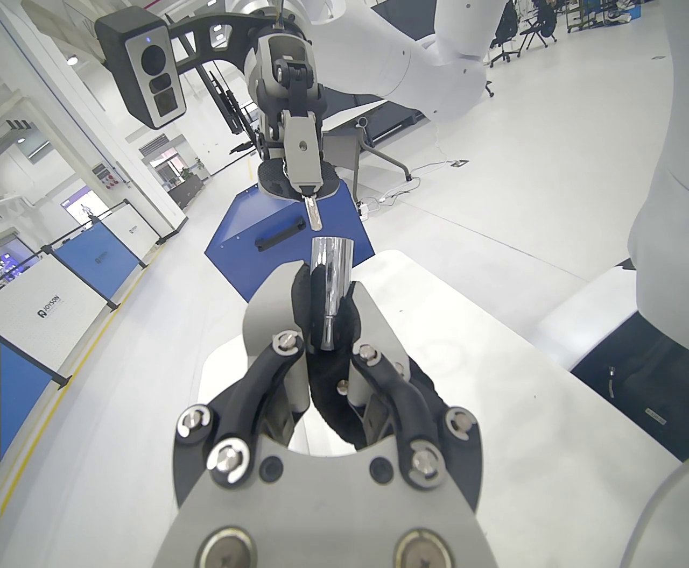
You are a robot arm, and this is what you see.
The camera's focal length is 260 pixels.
**Question:** Tell me the distance from the camera to the lock near (x=332, y=279).
**Answer:** about 11.8 cm

**Question:** What's nearer the camera in this picture, the surface at (x=97, y=84) or the counter near (x=484, y=350)?
**Answer:** the counter near (x=484, y=350)

**Question:** How far does the surface at (x=57, y=382) lie from the point of view of this shot?
**Answer:** about 251.7 cm

**Question:** How far away does the surface at (x=237, y=245) sit from the point where this was shot?
**Answer:** about 67.7 cm

**Question:** How long would a straight line from the lock near (x=332, y=279) to the counter near (x=484, y=350) be?
**Answer:** about 36.2 cm

